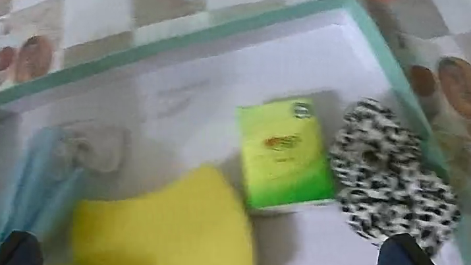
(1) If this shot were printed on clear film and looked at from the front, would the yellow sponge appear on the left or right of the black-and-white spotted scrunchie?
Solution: left
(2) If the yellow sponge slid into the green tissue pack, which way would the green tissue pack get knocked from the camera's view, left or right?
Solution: right
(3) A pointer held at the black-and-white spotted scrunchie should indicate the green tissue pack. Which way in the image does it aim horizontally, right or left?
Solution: left
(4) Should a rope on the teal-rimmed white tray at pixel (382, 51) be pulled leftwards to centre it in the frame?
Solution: yes
